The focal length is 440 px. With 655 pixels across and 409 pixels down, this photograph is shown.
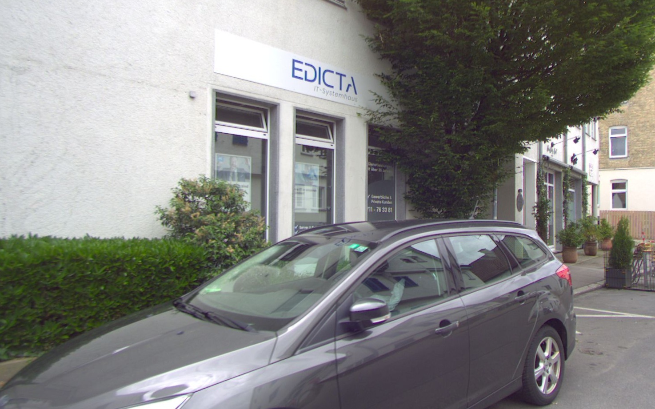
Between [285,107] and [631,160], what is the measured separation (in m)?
27.9

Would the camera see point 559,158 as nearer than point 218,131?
No

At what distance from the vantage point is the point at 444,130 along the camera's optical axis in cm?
797

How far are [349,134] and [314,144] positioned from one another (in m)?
0.70

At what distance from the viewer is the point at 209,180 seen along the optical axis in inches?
248

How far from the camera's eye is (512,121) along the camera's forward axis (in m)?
7.49

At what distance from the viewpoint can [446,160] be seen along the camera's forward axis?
7.99 metres

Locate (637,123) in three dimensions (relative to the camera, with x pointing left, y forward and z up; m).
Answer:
(-19.40, 26.65, 4.89)

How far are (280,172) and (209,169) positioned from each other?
1.18 metres

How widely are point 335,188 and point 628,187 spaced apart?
26729 millimetres

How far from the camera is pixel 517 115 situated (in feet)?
23.5

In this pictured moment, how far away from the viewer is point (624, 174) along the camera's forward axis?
26937 millimetres

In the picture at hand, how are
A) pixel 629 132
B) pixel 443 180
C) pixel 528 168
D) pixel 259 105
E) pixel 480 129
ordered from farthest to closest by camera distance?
pixel 629 132
pixel 528 168
pixel 480 129
pixel 443 180
pixel 259 105

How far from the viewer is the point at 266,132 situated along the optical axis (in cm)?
713

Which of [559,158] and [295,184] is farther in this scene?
[559,158]

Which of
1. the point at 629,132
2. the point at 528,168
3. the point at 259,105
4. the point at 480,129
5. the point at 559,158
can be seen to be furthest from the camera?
the point at 629,132

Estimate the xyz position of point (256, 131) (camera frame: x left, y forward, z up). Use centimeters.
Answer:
(110, 700, 110)

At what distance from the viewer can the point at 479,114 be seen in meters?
8.32

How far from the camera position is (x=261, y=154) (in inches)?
780

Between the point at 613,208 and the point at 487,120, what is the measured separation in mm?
21565

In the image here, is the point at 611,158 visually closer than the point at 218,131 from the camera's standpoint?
No

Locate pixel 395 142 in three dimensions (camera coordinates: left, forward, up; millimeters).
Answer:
(-1264, 8152, 1111)

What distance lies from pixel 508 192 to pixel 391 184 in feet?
15.1
